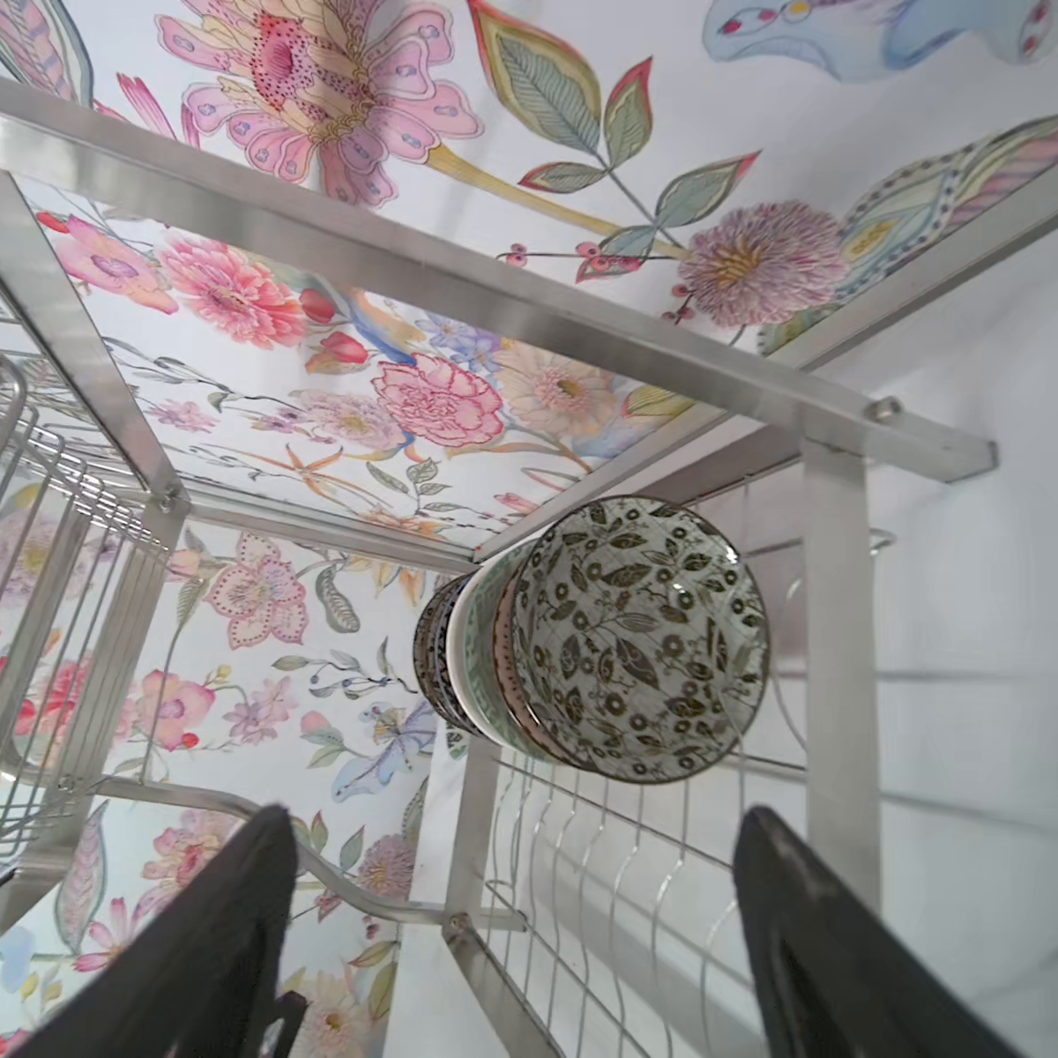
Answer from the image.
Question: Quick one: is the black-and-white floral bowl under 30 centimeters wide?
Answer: Yes.

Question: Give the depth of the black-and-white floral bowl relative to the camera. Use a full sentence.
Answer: Along the camera's viewing axis, the black-and-white floral bowl is 30 centimeters out.

